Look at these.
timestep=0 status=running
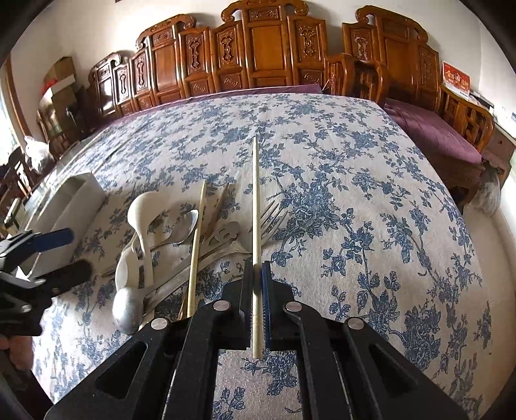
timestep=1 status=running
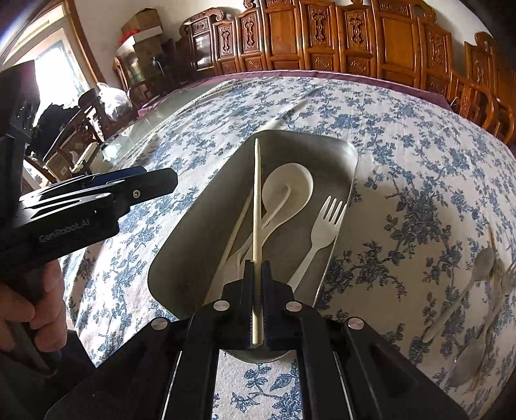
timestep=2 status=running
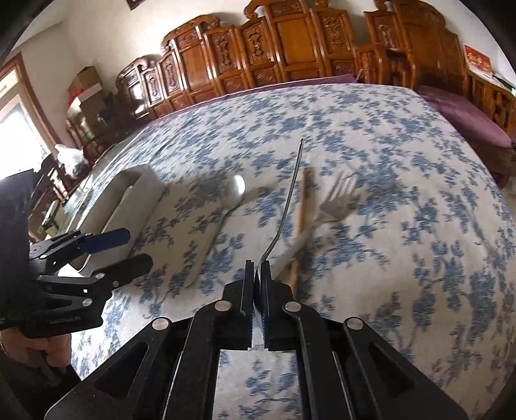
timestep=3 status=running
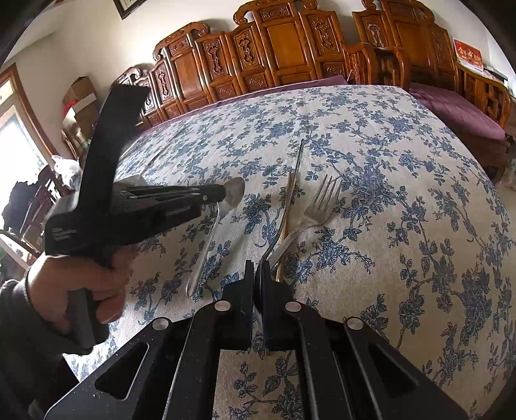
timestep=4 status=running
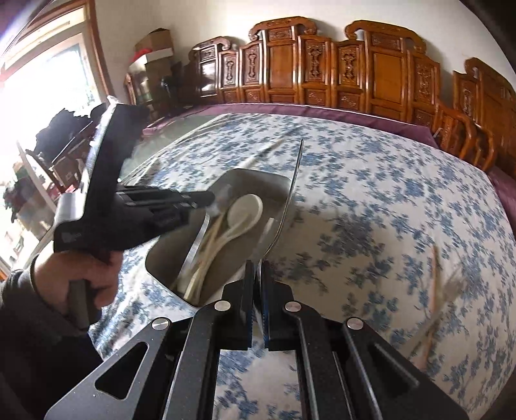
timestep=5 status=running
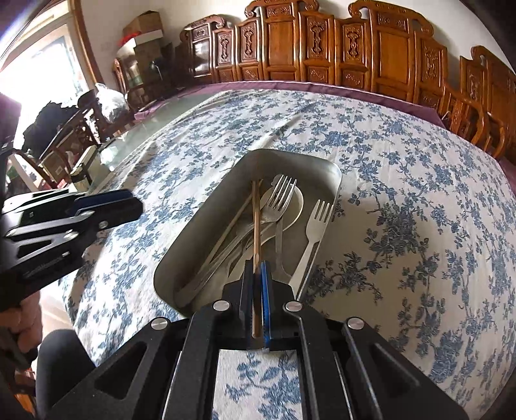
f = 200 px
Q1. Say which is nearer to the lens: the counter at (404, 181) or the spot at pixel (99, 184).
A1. The counter at (404, 181)

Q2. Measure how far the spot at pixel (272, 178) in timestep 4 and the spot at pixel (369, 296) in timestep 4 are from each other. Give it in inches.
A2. 8.2 inches

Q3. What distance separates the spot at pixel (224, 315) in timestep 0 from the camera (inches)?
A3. 2.8 inches

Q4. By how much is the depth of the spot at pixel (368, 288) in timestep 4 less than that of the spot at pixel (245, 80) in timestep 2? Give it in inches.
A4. 33.6 inches

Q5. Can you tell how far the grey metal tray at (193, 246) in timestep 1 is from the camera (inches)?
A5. 6.9 inches

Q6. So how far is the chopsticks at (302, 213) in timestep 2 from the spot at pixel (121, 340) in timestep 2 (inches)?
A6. 9.9 inches

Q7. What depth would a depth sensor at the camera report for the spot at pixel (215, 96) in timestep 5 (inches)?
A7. 24.9 inches

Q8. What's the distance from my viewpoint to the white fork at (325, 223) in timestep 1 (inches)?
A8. 7.0 inches

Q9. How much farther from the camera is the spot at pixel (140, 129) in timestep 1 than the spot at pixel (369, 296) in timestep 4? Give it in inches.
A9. 13.4 inches

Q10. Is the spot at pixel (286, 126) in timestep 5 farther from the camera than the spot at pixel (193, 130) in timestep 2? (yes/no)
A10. No

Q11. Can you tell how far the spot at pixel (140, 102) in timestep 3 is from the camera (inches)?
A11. 3.6 inches

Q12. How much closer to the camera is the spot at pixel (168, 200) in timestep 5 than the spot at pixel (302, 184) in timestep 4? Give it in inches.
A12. 2.0 inches

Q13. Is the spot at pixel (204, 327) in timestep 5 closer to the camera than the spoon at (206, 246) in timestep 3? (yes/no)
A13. Yes

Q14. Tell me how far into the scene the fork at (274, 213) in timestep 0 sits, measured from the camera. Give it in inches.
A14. 8.1 inches

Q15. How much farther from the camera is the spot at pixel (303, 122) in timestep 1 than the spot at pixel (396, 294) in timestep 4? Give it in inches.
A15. 5.3 inches

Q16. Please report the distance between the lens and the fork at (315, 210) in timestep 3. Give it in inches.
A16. 7.9 inches

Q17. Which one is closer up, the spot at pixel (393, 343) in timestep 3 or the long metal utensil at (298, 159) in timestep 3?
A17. The spot at pixel (393, 343) in timestep 3

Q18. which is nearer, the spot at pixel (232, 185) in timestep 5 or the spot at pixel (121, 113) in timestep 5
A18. The spot at pixel (232, 185) in timestep 5

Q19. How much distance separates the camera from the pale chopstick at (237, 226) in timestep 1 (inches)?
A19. 8.3 inches

